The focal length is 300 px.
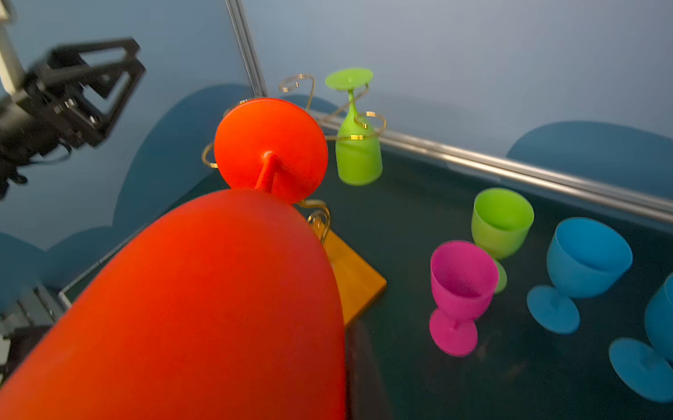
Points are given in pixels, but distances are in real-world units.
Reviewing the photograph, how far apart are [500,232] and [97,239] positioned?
0.901 meters

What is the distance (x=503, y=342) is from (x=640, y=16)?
51.0 centimetres

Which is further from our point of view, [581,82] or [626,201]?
[626,201]

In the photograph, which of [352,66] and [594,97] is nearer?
[594,97]

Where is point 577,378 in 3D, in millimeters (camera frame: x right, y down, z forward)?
(347, 222, 465)

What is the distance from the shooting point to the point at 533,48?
1.679ft

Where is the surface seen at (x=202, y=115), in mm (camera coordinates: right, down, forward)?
(-400, -269, 878)

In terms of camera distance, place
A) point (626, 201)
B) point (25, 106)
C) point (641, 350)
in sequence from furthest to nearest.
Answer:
point (626, 201)
point (641, 350)
point (25, 106)

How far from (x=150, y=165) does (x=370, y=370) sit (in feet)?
2.962

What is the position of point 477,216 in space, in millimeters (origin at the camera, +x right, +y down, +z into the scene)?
(214, 6, 461)

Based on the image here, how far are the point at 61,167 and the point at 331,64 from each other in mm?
663

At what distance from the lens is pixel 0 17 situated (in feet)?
0.798

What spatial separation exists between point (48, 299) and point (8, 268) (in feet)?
0.314

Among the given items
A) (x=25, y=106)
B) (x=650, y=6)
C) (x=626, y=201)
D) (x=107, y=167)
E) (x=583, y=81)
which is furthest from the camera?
(x=107, y=167)

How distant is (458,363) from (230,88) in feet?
2.918

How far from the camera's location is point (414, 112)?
2.397ft

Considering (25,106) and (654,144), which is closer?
(25,106)

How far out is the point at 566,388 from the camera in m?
0.460

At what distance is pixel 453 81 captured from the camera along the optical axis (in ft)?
2.062

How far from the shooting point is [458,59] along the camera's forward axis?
1.945 feet

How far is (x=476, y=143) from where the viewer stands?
69.8cm

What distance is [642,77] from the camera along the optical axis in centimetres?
46.1

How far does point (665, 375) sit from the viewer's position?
447mm
